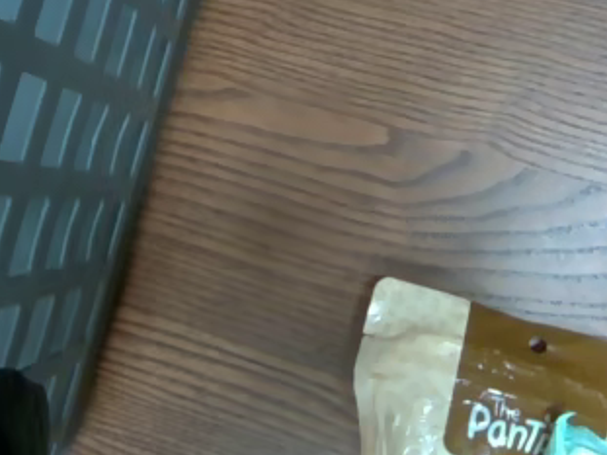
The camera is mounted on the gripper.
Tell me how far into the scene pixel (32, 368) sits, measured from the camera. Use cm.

24.1

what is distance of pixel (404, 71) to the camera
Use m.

0.302

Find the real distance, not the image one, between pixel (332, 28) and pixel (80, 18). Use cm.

14.4

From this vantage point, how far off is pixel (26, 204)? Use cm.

20.2

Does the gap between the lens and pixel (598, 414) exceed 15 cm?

yep

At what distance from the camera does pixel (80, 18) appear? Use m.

0.197

